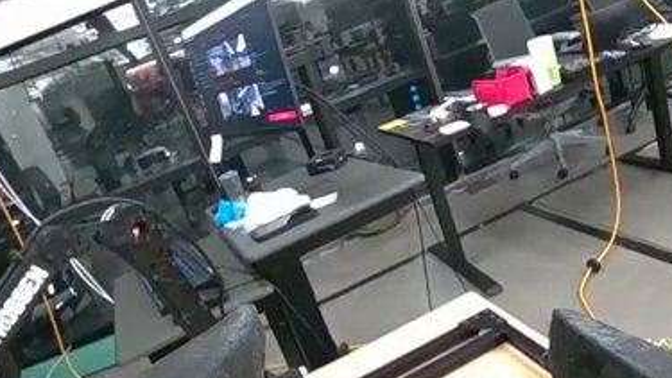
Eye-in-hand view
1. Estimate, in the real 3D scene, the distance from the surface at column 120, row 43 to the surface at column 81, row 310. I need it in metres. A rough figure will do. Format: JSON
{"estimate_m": 1.6}
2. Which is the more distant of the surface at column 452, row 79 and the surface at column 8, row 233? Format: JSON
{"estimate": "surface at column 452, row 79"}
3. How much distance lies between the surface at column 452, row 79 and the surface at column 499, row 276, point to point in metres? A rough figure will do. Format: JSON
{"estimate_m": 1.6}
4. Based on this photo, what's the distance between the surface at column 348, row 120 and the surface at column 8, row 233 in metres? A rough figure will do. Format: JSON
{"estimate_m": 2.1}
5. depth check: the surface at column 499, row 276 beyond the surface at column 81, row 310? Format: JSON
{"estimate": false}
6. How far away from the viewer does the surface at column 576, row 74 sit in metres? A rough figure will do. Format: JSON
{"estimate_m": 2.6}
